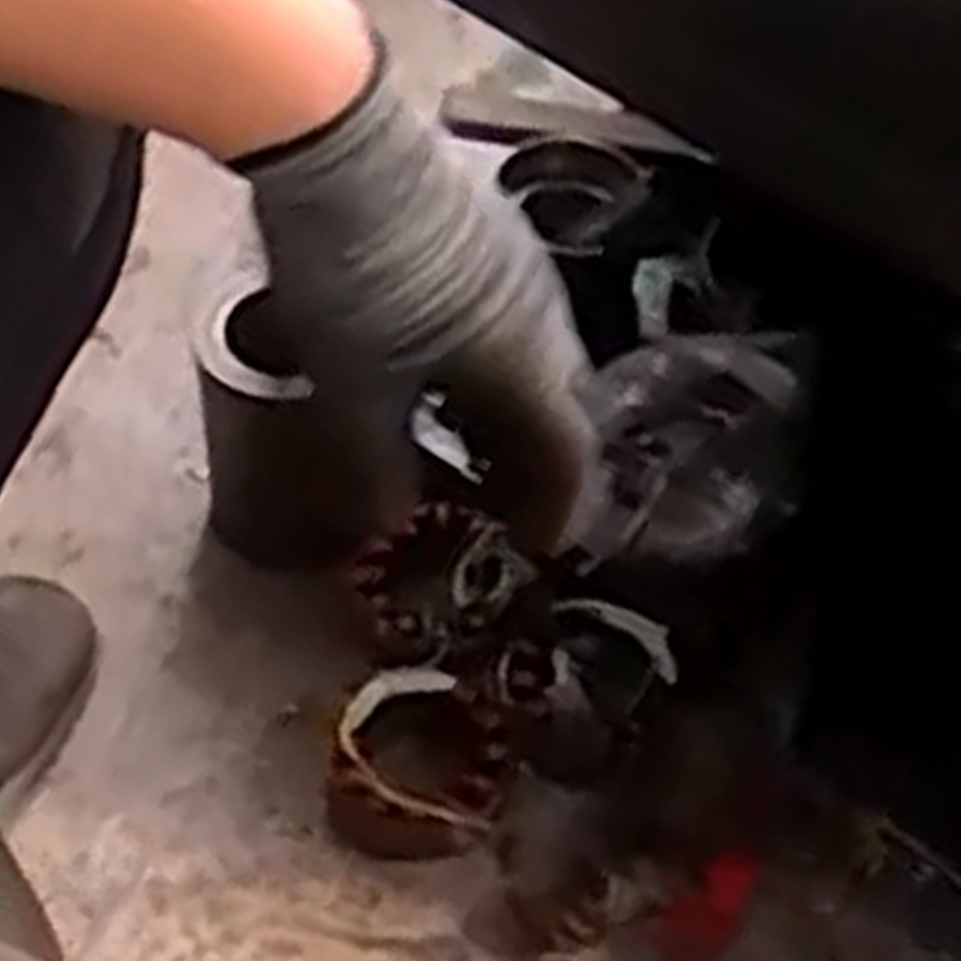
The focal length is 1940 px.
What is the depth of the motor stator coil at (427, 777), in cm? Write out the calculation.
Edge pixels: (413, 667), (413, 864)
Physical span ≈ 9.1 cm
Apparent span = 864 − 667 = 197 px
Depth = focal length × physical span / apparent span = 1940 × 9.1 / 197 = 89.6 cm
